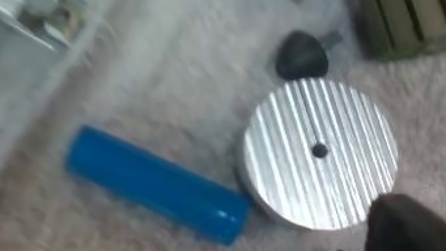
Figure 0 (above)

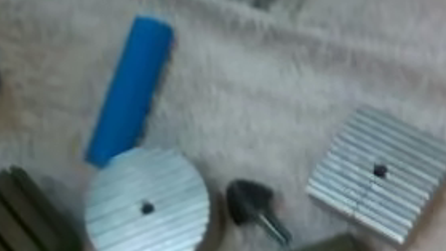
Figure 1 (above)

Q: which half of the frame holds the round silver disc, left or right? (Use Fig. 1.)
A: left
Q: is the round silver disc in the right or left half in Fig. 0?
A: right
